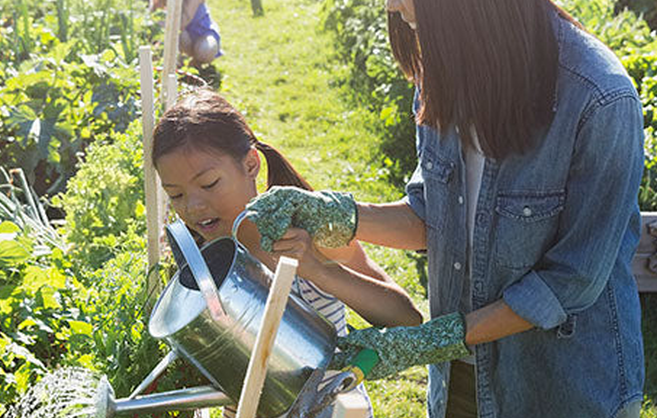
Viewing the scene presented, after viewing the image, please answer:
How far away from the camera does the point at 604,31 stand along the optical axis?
639 cm

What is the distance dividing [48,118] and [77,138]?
0.56ft

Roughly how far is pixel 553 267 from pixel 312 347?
1.43ft

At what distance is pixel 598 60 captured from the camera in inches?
74.0

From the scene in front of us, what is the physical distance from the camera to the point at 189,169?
229cm

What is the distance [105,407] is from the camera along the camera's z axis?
2034mm

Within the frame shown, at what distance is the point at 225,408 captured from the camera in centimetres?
240

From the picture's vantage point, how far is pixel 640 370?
2.12 meters

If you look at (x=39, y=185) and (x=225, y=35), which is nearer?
(x=39, y=185)

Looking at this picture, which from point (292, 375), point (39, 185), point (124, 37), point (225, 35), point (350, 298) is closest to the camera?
point (292, 375)

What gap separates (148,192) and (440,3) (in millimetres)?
1069

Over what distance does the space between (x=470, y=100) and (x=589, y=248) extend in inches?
12.4

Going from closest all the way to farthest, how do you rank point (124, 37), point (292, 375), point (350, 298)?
1. point (292, 375)
2. point (350, 298)
3. point (124, 37)

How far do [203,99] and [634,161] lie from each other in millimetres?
941

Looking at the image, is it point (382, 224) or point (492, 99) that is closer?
point (492, 99)

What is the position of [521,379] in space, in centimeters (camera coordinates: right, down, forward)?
(35, 31, 209)

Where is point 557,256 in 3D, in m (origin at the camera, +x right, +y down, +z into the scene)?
(0.38, 0.08, 1.91)

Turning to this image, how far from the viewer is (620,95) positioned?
6.06 ft

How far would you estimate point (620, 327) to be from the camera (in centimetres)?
207

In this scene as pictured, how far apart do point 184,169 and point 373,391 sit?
1.95 meters

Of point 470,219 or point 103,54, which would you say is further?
point 103,54

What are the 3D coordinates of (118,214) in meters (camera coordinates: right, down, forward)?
(-0.68, 0.02, 3.51)

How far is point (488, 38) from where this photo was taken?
183 centimetres
